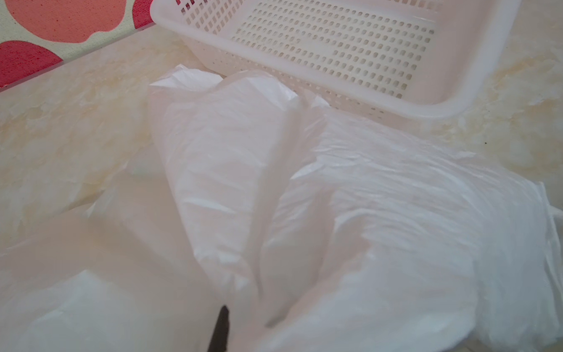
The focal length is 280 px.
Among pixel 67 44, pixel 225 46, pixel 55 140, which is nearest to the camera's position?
pixel 225 46

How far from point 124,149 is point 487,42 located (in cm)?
40.8

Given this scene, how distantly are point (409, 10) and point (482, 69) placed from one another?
0.690 feet

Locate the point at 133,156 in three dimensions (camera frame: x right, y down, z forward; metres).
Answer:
(-0.202, -0.025, 0.356)

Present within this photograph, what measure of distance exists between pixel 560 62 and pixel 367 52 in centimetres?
20.6

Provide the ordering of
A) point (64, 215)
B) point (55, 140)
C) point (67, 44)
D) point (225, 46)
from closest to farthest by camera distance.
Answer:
point (225, 46), point (64, 215), point (55, 140), point (67, 44)

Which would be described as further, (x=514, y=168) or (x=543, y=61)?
(x=543, y=61)

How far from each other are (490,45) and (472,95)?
53mm

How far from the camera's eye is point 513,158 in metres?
0.332

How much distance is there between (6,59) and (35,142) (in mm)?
198

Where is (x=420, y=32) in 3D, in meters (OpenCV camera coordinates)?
(0.181, -0.181, 0.403)

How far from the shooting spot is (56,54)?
0.462 m

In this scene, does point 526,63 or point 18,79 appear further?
point 18,79

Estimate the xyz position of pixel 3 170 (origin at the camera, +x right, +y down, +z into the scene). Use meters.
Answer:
(-0.418, -0.006, 0.363)

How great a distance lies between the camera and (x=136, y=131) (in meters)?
0.375

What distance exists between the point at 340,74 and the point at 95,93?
377 mm

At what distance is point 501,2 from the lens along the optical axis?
27.7cm

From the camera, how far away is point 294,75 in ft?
0.853

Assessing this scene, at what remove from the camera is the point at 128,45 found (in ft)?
1.471

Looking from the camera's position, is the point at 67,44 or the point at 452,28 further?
the point at 67,44

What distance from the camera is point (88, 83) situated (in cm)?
42.1

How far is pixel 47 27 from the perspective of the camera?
1.385 ft

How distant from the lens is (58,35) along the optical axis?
0.439 metres
